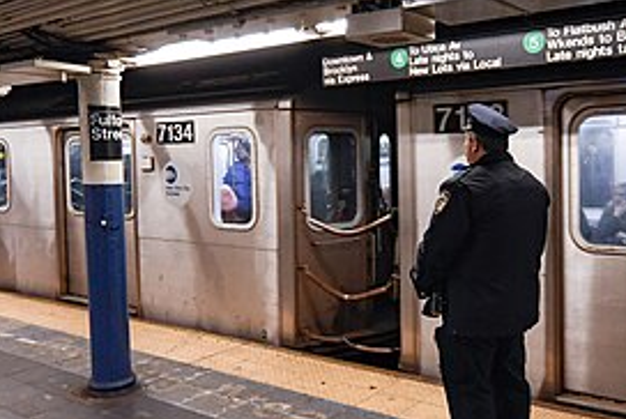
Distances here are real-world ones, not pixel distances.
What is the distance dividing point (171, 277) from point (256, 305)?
1112 millimetres

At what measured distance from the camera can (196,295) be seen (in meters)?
6.80

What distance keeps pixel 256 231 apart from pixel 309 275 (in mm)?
635

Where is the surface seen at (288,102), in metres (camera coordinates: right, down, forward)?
(-0.22, -0.93, 6.09)

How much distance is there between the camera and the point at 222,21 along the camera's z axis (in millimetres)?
4286

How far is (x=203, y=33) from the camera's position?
4.54 m

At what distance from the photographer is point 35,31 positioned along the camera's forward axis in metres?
4.60

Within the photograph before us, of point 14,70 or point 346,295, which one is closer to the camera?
point 14,70

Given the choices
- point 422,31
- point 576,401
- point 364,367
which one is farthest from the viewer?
point 364,367

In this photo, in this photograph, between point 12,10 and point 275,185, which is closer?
point 12,10

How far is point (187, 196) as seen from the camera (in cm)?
679

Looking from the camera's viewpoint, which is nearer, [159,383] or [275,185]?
[159,383]

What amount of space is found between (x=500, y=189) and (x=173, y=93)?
4324 mm

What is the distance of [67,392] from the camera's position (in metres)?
4.89

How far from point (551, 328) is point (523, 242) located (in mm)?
1608

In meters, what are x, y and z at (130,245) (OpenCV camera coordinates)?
(-1.95, 0.38, 7.33)

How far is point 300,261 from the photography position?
6257 mm

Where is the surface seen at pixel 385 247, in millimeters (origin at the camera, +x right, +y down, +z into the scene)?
(745, 401, 7362)

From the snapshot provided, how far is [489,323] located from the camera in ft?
10.6

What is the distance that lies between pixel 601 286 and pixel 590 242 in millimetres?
288

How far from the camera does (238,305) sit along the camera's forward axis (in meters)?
6.51

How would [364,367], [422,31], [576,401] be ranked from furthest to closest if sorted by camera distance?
[364,367] → [576,401] → [422,31]

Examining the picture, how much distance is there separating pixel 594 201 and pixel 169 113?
4.03 metres
